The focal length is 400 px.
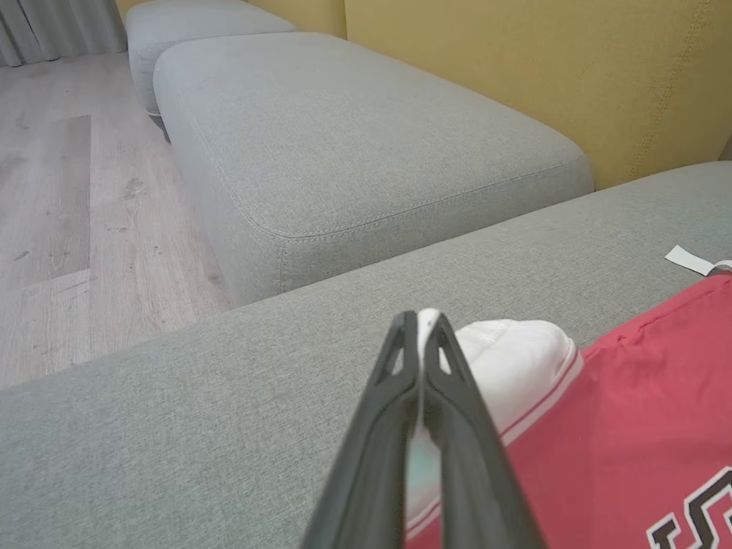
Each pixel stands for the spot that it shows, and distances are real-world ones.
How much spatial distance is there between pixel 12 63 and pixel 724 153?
12.034 ft

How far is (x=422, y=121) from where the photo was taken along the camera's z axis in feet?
1.994

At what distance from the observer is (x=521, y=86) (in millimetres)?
743

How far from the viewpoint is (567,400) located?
196 millimetres

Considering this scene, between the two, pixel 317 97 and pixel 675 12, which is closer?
pixel 675 12

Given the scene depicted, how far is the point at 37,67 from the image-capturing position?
257.7cm

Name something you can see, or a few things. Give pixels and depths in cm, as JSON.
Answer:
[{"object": "pale wood-plank floor", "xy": [2, 214], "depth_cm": 119.4}, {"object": "grey upholstered ottoman", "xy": [357, 140], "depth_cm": 56.0}, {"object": "mustard-yellow padded backrest", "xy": [550, 68], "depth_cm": 67.6}]

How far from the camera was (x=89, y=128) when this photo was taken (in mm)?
1708

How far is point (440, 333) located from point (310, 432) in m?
0.144

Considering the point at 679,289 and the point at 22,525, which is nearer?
the point at 22,525

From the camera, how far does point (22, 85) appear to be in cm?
227.4

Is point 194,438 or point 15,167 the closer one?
point 194,438

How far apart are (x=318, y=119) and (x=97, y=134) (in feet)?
4.704

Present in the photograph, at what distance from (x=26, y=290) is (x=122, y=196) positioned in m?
0.413

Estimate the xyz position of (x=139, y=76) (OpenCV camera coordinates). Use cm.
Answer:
(-75.9, -67.0, 144.8)

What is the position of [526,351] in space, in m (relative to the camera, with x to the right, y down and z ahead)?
(0.070, 0.034, 0.164)

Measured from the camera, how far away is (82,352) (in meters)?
0.779

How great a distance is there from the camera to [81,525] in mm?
187
